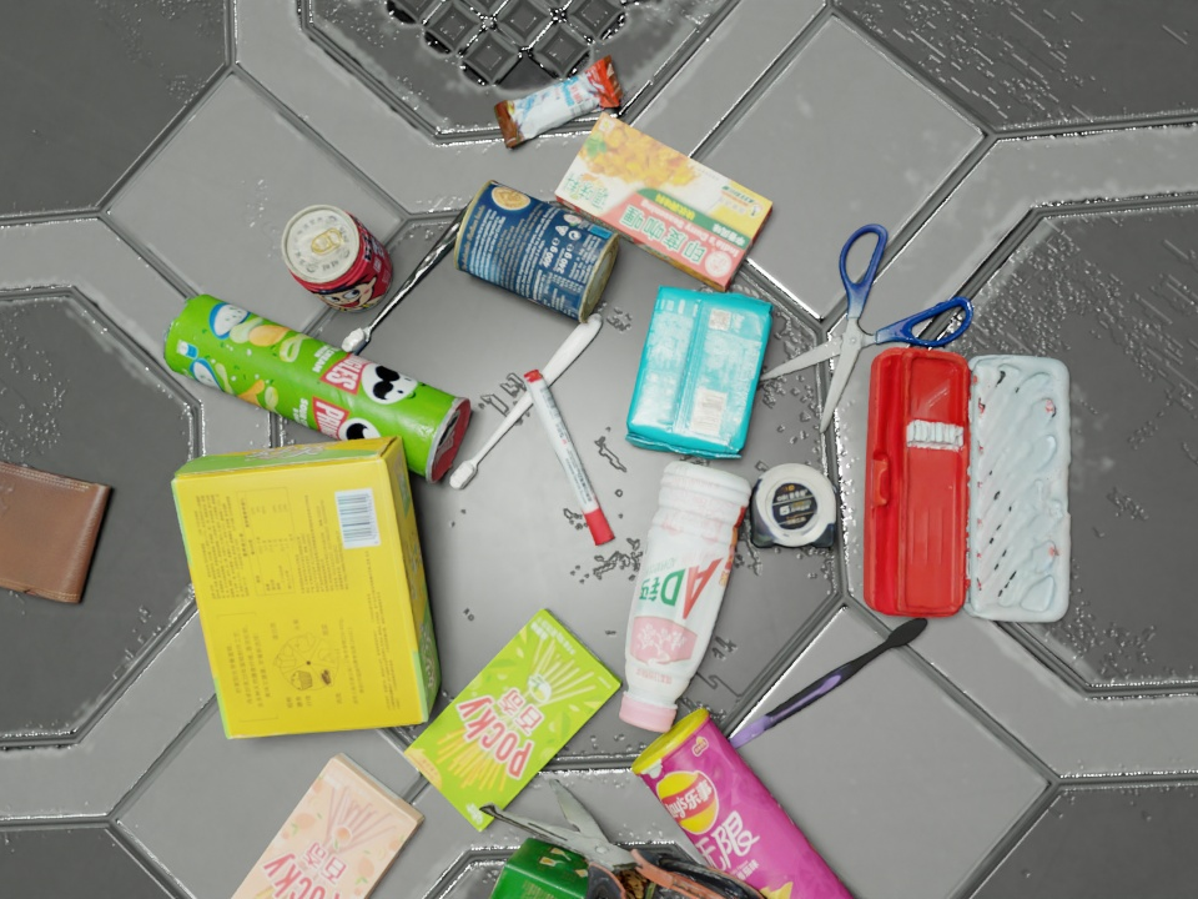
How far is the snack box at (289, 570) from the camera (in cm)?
84.9
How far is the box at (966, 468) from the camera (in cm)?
86.0
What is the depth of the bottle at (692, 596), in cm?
85.7
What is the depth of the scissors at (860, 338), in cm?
89.0
